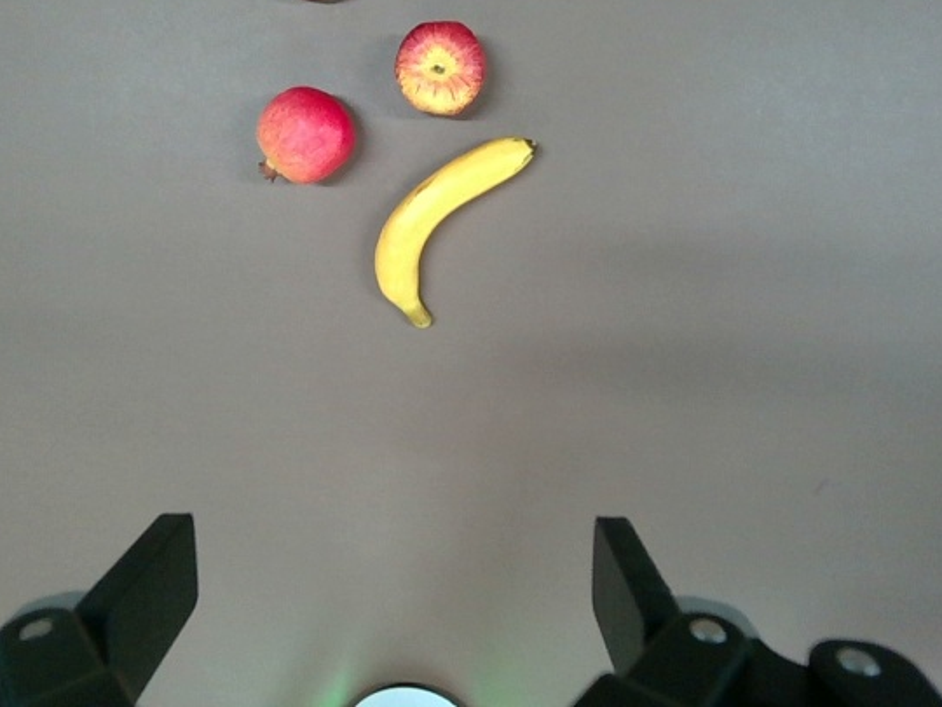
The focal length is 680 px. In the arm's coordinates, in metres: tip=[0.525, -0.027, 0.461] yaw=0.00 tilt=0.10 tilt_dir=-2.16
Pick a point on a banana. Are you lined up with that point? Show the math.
Banana: pixel (494, 161)
Going straight down, the gripper lands at: (453, 277)
Gap right in the image ≈ 0.038 m
Gap up in the image ≈ 0.103 m
Image right, in the arm's axes = (cos(yaw), sin(yaw)) = (cos(0.00), sin(0.00)) = (1.000, 0.000)
Image up, in the arm's axes = (-sin(yaw), cos(yaw)) = (0.000, 1.000)
Move = gap right * image right + gap up * image up = 0.038 * (1.000, 0.000) + 0.103 * (0.000, 1.000) = (0.038, 0.103) m
Target = tip + move = (0.525, -0.027) + (0.038, 0.103) = (0.563, 0.076) m
Distance to move = sqrt(0.038^2 + 0.103^2) = 0.110 m
Lined up (within 0.02 m)? 0.110 >= 0.02, so no
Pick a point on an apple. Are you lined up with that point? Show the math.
Apple: pixel (440, 56)
Going straight down, the gripper lands at: (453, 277)
Gap right in the image ≈ -0.005 m
Gap up in the image ≈ 0.184 m
Image right, in the arm's axes = (cos(yaw), sin(yaw)) = (cos(0.00), sin(0.00)) = (1.000, 0.000)
Image up, in the arm's axes = (-sin(yaw), cos(yaw)) = (0.000, 1.000)
Move = gap right * image right + gap up * image up = -0.005 * (1.000, 0.000) + 0.184 * (0.000, 1.000) = (-0.005, 0.184) m
Target = tip + move = (0.525, -0.027) + (-0.005, 0.184) = (0.520, 0.157) m
Distance to move = sqrt((-0.005)^2 + 0.184^2) = 0.184 m
Lined up (within 0.02 m)? 0.184 >= 0.02, so no
